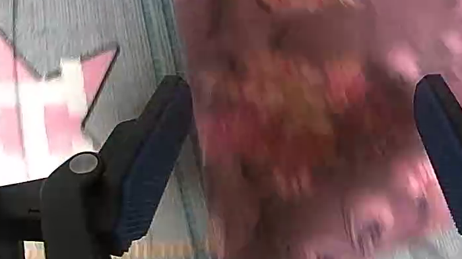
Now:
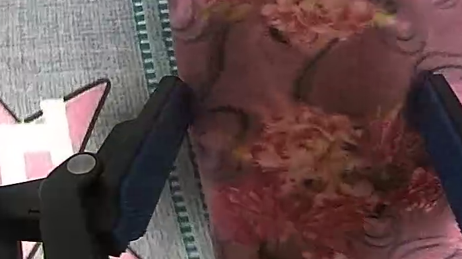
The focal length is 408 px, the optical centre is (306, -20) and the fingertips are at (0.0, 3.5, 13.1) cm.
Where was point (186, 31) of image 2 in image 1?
[189, 2]
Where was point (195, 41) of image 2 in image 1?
[197, 9]
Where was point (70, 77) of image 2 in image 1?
[86, 42]
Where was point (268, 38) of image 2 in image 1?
[250, 6]
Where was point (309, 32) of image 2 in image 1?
[280, 3]
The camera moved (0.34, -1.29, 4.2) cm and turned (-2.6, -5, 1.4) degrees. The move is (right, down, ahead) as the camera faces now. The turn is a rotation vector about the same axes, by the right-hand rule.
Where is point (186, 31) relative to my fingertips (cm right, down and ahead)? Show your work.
Same point in image 1: (189, 2)
Lens distortion: small
Corrected for the turn = (189, 2) rotated by (2.6, 5, -1.4) degrees = (227, -14)
Disparity in y = -14 − 31 = -45 px
Pixels from centre = -14 − (-20) = 6 px
Depth = (focal length × move down − pixels from centre × move ahead) ÷ disparity = (408 × (-1.29) − 6 × 4.2) ÷ (-45) = (-526.32 − 25.2) ÷ (-45) = -551.52 ÷ (-45) = 12.3 cm
Right of the camera = (x − centre x) × depth ÷ focal length = (186 − 306) × 12.3 ÷ 408 = -3.6 cm
Down from the camera = (y − centre y) × depth ÷ focal length = (31 − (-20)) × 12.3 ÷ 408 = 1.5 cm
From the fingertips = (right, down, depth) − fingertips = (-3.6, 1.5, 12.3) − (0.0, 3.5, 13.1) = (-3.6, -2.0, -0.8) cm
If I closed now, would that point be between the fingertips? no
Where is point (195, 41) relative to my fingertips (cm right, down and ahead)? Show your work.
Same point in image 1: (197, 9)
Lens distortion: small
Corrected for the turn = (197, 9) rotated by (2.6, 5, -1.4) degrees = (235, -8)
Disparity in y = -8 − 41 = -49 px
Pixels from centre = -8 − (-20) = 12 px
Depth = (focal length × move down − pixels from centre × move ahead) ÷ disparity = (408 × (-1.29) − 12 × 4.2) ÷ (-49) = (-526.32 − 50.4) ÷ (-49) = -576.72 ÷ (-49) = 11.8 cm
Right of the camera = (x − centre x) × depth ÷ focal length = (195 − 306) × 11.8 ÷ 408 = -3.2 cm
Down from the camera = (y − centre y) × depth ÷ focal length = (41 − (-20)) × 11.8 ÷ 408 = 1.8 cm
From the fingertips = (right, down, depth) − fingertips = (-3.2, 1.8, 11.8) − (0.0, 3.5, 13.1) = (-3.2, -1.7, -1.3) cm
If I closed now, would that point be between the fingertips? no
